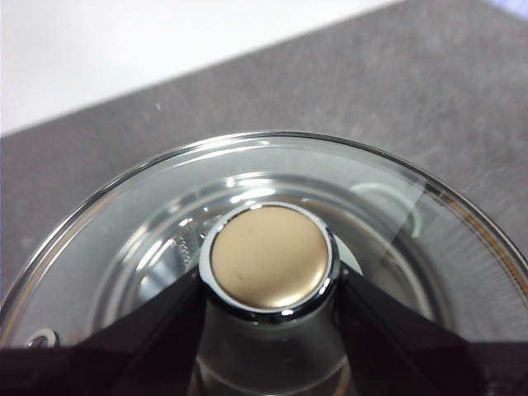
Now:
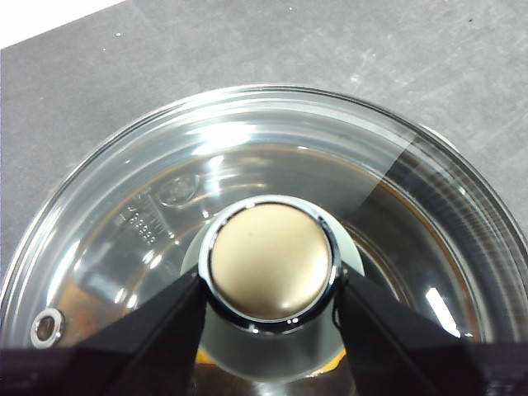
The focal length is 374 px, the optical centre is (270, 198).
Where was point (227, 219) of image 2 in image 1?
moved
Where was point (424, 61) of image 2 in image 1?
[402, 136]
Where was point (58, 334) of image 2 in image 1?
hidden
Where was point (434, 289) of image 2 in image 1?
hidden
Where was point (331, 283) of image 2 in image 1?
moved
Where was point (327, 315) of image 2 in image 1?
moved
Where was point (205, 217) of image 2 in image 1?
hidden
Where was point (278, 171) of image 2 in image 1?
hidden
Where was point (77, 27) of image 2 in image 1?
[125, 100]
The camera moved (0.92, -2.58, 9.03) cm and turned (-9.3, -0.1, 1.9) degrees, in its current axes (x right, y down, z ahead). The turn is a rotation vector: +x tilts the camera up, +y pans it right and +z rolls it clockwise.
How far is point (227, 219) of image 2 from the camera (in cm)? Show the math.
Same point in image 1: it moved, so can't triangulate
Depth by eye ≈ 11.7 cm
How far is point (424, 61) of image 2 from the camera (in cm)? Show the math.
Same point in image 1: (402, 136)
Lens distortion: small
Without the rotation = (402, 136) rotated by (9.3, 0.1, -1.9) degrees = (405, 67)
Parallax in x = 405 - 424 = -19 px
Pixels from centre = 405 - 270 = 135 px
Depth = (focal length · move right - pixels from centre · move ahead) / parallax = (374 · 0.92 - 135 · 9.03) / (-19) = (344.08 - 1219.05) / (-19) = -874.97 / (-19) = 46.1 cm
